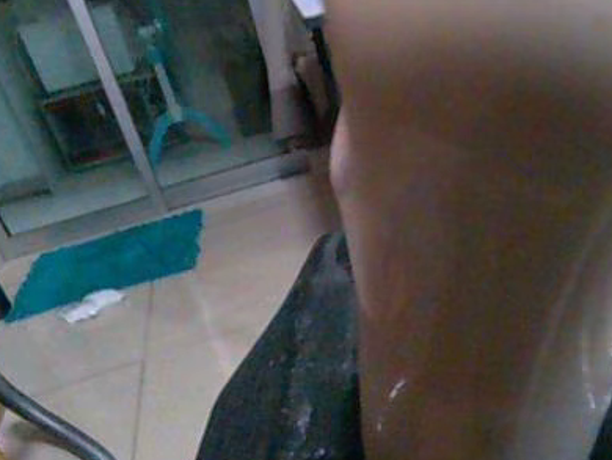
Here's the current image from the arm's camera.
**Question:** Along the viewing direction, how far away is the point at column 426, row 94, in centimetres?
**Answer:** About 5.1 centimetres

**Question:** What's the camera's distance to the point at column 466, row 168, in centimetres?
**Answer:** About 5.2 centimetres

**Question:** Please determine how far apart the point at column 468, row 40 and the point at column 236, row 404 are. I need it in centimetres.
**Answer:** About 4.2 centimetres

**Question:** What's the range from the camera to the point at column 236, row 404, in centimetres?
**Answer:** About 6.6 centimetres

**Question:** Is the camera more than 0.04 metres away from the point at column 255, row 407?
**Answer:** Yes

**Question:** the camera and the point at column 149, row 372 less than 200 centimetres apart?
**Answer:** Yes

